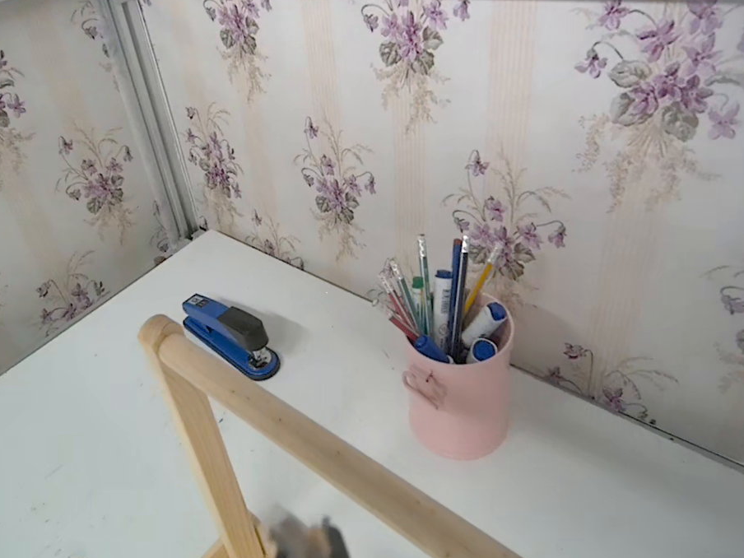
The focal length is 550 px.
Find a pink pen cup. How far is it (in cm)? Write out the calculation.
Pixel: (456, 394)
Edge pixels: (404, 383), (510, 389)
Size in the image = √((510 − 404)² + (389 − 383)²) = 106 px
Real size ≈ 8.9 cm
Distance = focal length × real size ÷ size in the image = 550 × 8.9 ÷ 106 = 46.2 cm
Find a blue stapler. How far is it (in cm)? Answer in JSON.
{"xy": [231, 332], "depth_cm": 61.4}
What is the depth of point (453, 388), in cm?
46.0
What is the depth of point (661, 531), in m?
0.43
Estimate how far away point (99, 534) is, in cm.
50.5
